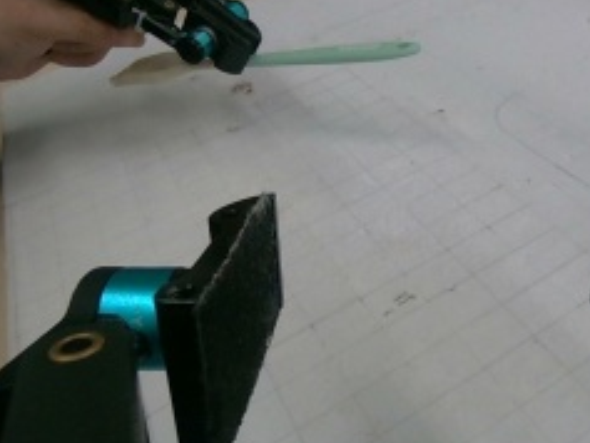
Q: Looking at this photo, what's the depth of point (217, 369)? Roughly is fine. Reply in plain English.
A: I'd say 0.07 metres.
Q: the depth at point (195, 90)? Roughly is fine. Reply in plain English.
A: Around 0.43 metres.
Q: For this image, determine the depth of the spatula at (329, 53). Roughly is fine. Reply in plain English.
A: Close to 0.29 metres.
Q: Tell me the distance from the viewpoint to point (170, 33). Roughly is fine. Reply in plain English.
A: Its depth is about 0.30 metres.
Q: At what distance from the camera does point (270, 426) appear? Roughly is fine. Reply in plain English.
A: It's about 0.21 metres away.
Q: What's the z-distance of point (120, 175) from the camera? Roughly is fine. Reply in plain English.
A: It's roughly 0.36 metres from the lens.
